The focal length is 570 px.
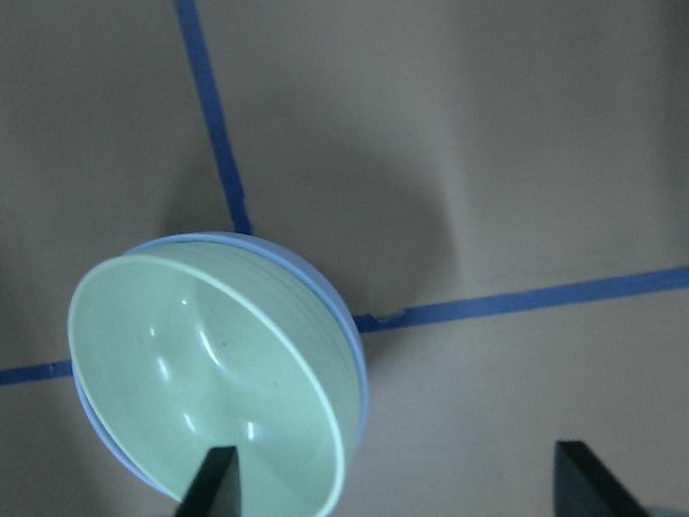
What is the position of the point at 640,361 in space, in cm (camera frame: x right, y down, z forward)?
(13.7, 4.7, 26.0)

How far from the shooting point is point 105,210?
29.3 centimetres

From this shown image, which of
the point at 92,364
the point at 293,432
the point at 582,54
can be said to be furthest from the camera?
the point at 293,432

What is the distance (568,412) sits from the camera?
0.899 feet

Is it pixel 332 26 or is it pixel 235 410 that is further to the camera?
pixel 235 410

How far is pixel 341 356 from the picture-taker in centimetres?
22.2

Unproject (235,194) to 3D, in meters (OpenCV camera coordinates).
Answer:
(-0.053, -0.031, 0.275)

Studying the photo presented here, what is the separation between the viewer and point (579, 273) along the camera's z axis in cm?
25.3

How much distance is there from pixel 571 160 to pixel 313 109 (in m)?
0.114

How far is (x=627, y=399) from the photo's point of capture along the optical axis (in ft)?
0.874

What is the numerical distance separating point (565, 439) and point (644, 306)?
0.077m

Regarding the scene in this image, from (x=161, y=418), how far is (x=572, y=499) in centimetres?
19.7

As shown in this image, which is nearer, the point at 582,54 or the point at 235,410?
the point at 582,54

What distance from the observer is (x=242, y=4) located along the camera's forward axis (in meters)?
0.248

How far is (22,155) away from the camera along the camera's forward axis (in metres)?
0.292

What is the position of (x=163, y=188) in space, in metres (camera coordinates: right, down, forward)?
(-0.090, -0.035, 0.282)

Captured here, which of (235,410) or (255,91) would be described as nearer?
(255,91)

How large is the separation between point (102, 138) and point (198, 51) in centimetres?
6.8

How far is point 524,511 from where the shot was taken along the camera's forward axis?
295mm

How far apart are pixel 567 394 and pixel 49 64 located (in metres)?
0.296

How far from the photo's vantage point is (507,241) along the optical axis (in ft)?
0.837

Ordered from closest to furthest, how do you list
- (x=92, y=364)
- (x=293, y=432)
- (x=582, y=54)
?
(x=582, y=54) < (x=92, y=364) < (x=293, y=432)

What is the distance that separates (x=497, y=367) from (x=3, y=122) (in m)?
0.276
